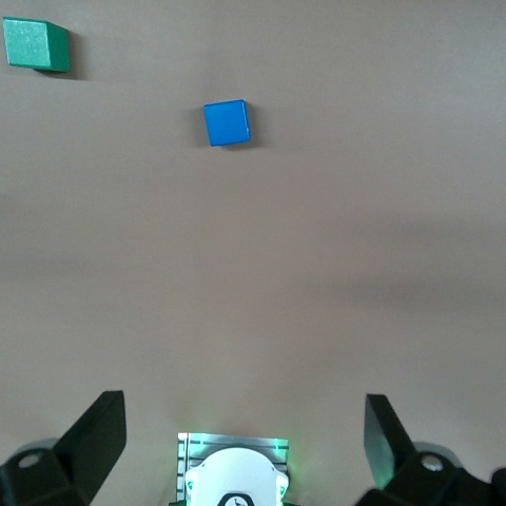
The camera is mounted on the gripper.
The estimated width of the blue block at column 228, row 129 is 51mm.
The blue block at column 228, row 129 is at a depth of 501mm.
